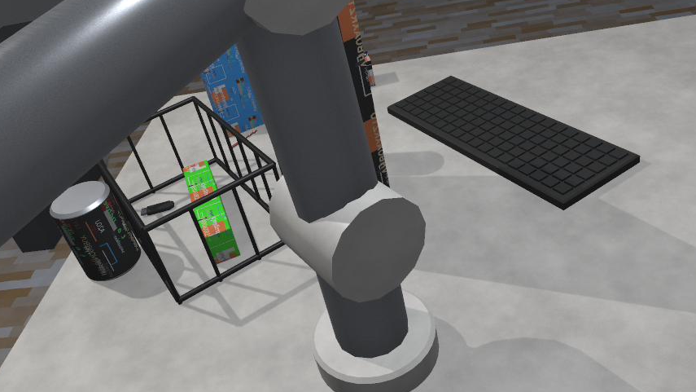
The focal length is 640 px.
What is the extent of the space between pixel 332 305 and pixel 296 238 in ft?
0.261

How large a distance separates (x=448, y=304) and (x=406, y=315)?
0.255 feet

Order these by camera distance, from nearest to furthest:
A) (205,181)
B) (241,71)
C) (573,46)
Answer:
(205,181), (241,71), (573,46)

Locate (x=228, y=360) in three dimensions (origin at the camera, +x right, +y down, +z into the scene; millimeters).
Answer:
(-124, 171, 662)

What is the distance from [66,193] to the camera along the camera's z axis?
786mm

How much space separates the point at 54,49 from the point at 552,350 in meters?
0.492

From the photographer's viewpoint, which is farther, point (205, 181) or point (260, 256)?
point (205, 181)

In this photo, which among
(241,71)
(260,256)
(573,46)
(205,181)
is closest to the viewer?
(260,256)

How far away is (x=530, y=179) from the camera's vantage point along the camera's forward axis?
2.572 ft

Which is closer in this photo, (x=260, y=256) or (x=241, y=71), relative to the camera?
(x=260, y=256)

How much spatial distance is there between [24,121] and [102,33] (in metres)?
0.058

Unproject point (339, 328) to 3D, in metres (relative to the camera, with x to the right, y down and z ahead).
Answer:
(-0.008, 0.119, 0.577)

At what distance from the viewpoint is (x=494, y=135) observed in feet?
2.878

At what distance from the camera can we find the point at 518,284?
0.669 meters

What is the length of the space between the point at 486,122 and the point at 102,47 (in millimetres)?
684

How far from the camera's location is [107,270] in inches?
31.33

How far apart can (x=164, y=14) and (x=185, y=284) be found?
508 millimetres

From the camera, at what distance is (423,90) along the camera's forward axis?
1.024 meters

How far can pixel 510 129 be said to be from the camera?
2.878ft

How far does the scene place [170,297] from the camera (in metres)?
0.760

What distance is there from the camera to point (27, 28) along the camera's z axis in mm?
302

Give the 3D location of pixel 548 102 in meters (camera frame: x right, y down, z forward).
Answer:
(0.296, -0.138, 0.947)
